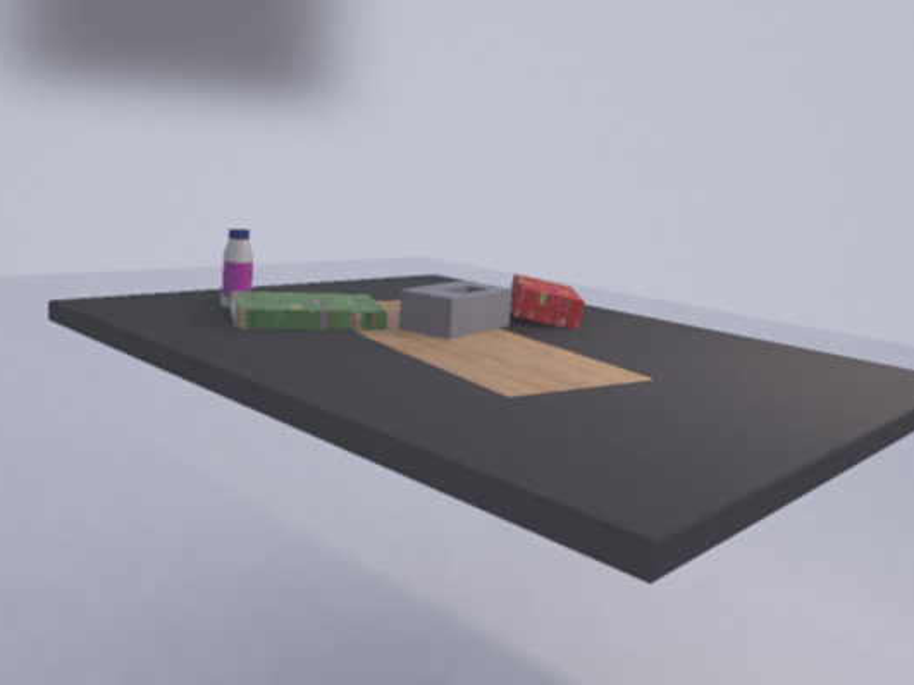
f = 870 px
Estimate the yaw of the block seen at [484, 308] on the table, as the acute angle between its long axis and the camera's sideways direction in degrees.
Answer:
~57°
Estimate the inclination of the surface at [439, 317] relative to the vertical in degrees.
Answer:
~0°
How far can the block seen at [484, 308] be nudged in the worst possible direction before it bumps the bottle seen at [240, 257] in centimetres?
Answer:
~23.7 cm
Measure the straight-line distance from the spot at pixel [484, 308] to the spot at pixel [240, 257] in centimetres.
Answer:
~35.2 cm
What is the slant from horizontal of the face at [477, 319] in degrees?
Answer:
~90°
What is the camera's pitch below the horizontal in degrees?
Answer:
~12°
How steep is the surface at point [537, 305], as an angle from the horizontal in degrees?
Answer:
~90°
